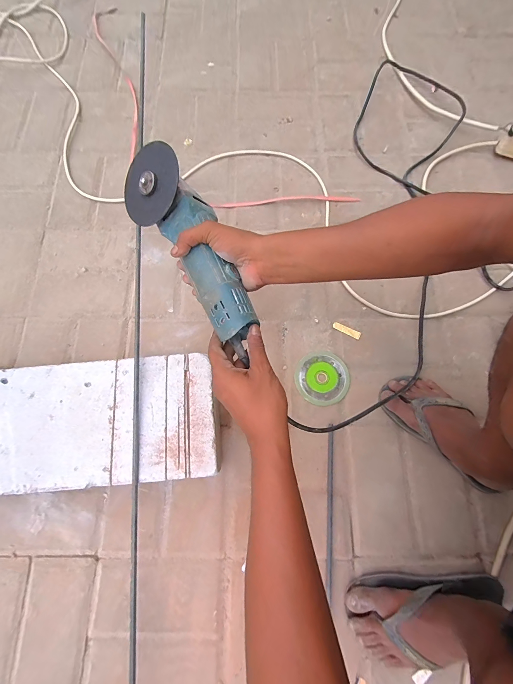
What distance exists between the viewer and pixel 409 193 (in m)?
0.666

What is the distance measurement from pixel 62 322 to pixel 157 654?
0.592 meters

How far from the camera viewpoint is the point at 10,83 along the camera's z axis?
75.4 centimetres

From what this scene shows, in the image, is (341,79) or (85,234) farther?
(341,79)

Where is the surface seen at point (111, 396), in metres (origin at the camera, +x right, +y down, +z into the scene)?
(-0.239, 0.090, 0.467)

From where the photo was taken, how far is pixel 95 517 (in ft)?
1.614

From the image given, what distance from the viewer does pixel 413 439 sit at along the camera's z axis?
527mm

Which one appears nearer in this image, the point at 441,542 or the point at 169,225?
the point at 169,225

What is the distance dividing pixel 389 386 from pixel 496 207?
339 mm

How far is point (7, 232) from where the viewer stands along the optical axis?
640 mm

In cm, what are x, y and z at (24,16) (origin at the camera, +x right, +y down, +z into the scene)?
(-68.1, -95.7, 83.8)

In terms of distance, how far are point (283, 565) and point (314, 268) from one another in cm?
28.4

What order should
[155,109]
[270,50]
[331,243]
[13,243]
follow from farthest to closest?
1. [270,50]
2. [155,109]
3. [13,243]
4. [331,243]

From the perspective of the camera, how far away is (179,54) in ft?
2.751

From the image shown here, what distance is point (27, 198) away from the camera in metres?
0.666

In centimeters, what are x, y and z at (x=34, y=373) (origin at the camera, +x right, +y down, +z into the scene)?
(-37.2, 5.4, 47.8)

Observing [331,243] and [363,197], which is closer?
[331,243]

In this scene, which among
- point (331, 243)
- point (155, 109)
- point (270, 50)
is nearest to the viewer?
point (331, 243)

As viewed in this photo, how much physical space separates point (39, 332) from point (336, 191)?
717 millimetres

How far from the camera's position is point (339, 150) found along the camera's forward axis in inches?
27.91

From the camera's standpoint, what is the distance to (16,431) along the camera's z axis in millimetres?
454

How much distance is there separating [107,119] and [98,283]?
46.9 centimetres

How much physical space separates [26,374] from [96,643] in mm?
437
